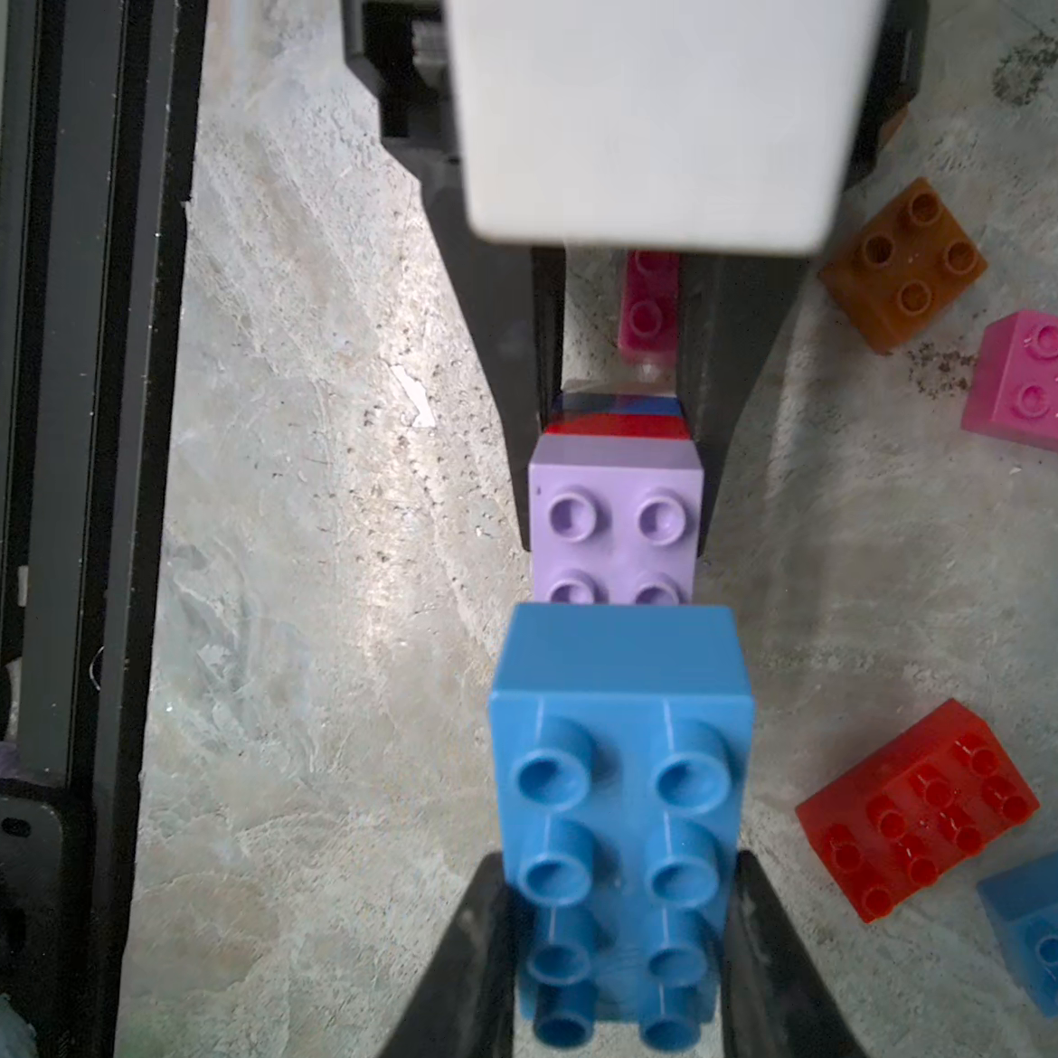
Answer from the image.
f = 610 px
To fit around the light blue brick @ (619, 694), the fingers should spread 0.032 m.
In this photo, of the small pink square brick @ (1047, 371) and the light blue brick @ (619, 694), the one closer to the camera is the light blue brick.
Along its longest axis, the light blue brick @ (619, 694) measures 0.059 m.
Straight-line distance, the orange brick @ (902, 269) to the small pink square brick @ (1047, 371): 0.049 m.
